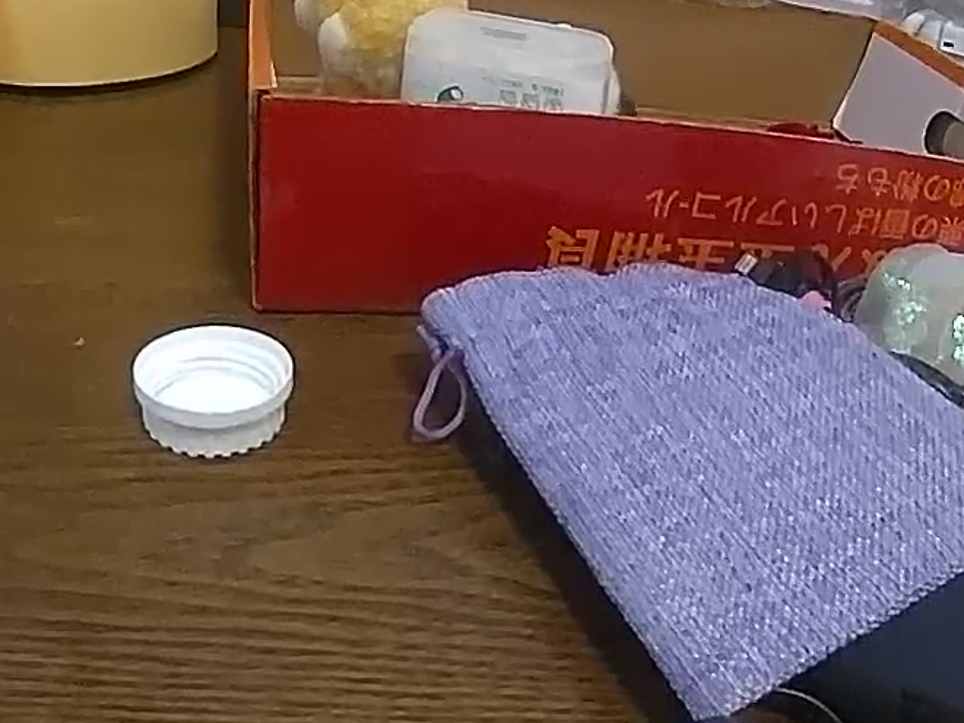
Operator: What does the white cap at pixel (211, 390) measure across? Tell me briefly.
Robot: Best guess: 3.9cm.
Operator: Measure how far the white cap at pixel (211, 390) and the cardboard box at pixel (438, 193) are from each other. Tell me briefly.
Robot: They're about 9.5cm apart.
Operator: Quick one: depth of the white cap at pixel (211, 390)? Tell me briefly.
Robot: Estimated at 27.4cm.
